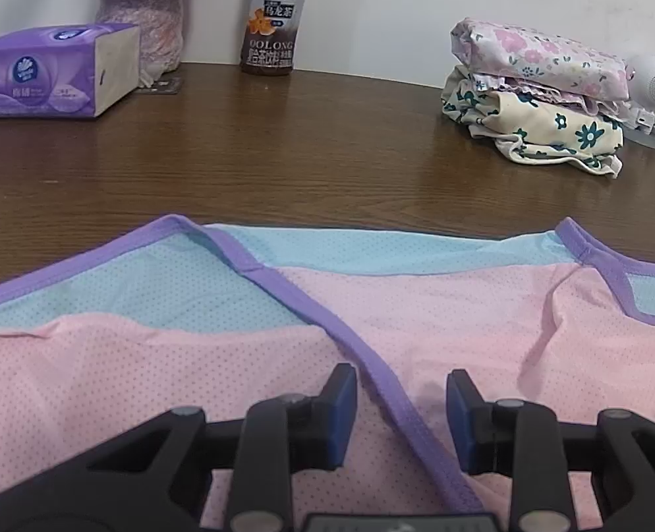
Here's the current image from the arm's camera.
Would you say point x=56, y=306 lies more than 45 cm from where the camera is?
No.
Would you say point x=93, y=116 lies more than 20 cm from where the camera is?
Yes.
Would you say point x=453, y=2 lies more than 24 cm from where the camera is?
Yes.
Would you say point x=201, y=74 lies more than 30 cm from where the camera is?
Yes.
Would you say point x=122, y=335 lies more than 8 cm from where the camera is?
Yes.
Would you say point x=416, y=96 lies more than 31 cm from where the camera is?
Yes.
